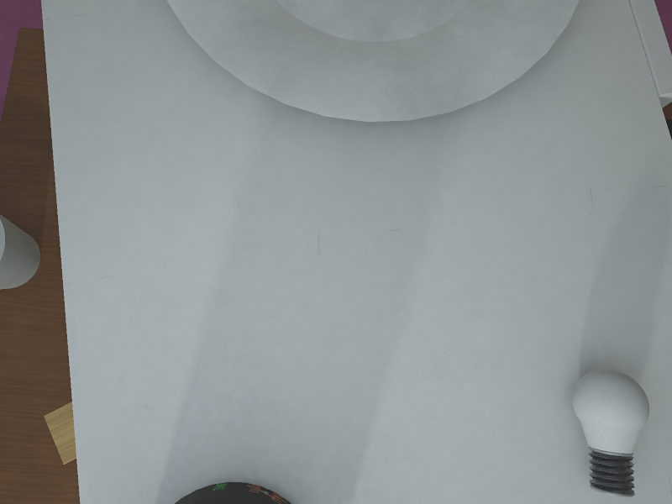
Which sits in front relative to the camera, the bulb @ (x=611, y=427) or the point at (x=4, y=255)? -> the bulb @ (x=611, y=427)
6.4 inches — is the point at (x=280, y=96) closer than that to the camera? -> nope
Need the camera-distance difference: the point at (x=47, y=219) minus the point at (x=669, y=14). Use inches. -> -44.6 inches
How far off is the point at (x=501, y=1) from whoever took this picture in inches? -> 9.7 inches
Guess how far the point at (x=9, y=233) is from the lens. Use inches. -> 23.7 inches
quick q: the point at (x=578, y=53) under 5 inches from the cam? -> nope
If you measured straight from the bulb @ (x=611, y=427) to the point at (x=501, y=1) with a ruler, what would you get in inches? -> 8.2 inches
